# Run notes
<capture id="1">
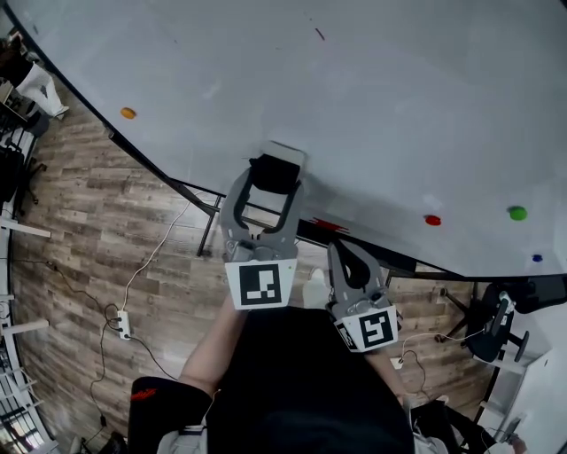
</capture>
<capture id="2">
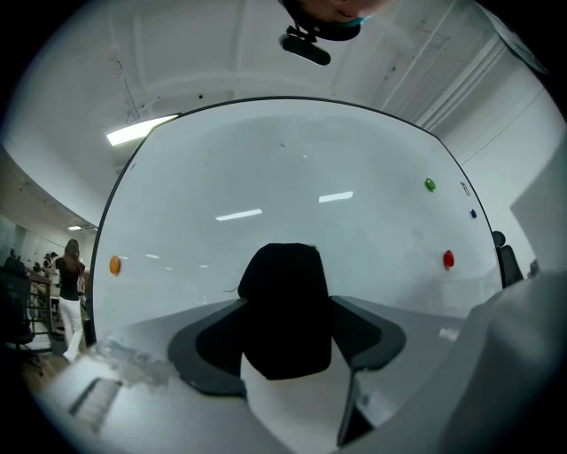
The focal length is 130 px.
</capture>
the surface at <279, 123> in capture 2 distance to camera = 24 centimetres
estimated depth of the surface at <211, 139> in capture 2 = 22 centimetres
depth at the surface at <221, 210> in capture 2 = 16 centimetres
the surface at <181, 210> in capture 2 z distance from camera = 16 centimetres
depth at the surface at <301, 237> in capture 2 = 15 centimetres
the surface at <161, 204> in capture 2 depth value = 16 centimetres
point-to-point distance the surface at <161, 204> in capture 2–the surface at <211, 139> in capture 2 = 16 centimetres
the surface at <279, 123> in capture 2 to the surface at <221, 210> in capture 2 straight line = 22 centimetres
